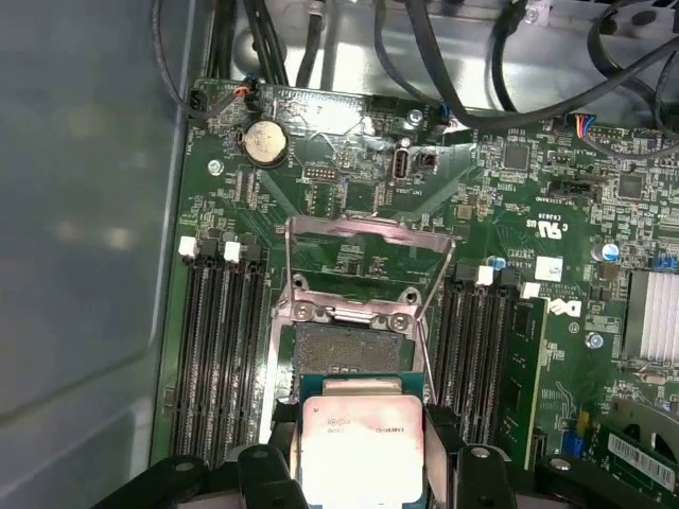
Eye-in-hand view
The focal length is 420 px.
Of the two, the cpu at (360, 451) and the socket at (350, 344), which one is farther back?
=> the socket
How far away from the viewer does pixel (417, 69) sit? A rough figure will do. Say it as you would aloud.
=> twenty-two centimetres
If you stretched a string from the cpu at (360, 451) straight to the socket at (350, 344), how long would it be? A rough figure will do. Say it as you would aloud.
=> six centimetres
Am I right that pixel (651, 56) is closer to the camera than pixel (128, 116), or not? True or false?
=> false
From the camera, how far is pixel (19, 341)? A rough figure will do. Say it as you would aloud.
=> eleven centimetres
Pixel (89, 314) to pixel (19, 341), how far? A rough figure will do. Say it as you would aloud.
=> three centimetres
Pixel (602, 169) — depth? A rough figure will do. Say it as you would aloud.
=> twenty-one centimetres
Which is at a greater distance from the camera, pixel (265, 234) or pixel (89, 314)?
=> pixel (265, 234)
